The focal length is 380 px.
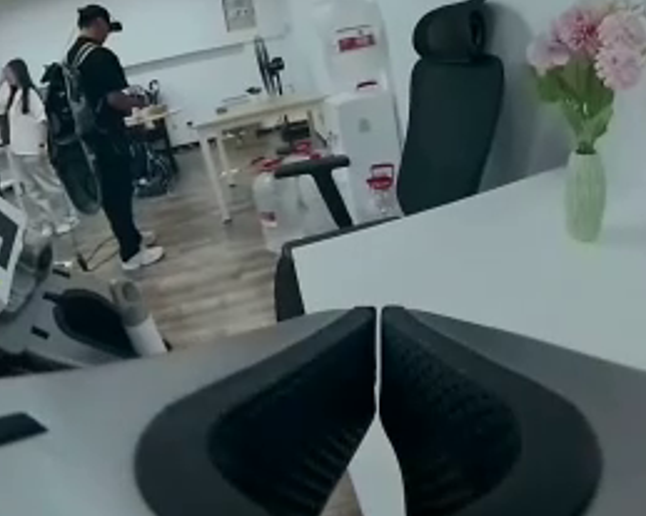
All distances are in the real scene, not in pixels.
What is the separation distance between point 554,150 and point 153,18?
5.10m

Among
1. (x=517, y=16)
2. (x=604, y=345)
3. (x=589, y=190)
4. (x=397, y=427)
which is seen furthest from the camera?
(x=517, y=16)

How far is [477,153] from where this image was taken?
2.518ft

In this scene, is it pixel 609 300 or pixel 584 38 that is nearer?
pixel 584 38

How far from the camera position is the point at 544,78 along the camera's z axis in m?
0.37

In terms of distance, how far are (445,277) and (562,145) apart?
0.49 metres

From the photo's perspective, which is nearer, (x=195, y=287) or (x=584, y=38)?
(x=584, y=38)

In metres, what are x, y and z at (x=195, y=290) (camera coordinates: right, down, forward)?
(-0.751, 0.210, 2.315)

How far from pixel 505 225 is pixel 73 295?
55.7 centimetres

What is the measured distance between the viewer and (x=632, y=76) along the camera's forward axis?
238 mm

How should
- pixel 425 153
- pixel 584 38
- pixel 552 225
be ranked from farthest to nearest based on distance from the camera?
pixel 425 153 → pixel 552 225 → pixel 584 38

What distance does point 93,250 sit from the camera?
10.134 feet

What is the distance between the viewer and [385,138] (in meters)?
1.71

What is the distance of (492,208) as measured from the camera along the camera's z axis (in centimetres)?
61.8

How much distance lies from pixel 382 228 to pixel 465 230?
0.14 m

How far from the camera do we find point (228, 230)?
9.612 ft

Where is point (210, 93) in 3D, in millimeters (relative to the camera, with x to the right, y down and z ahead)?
(-1529, -2049, 4563)

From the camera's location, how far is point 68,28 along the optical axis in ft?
13.33

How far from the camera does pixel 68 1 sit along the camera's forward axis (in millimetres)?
3868

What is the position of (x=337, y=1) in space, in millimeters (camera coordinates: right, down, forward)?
(36, -1136, 1426)

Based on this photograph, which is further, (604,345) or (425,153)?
(425,153)

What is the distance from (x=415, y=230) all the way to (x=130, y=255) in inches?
103.27

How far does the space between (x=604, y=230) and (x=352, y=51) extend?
56.55 inches
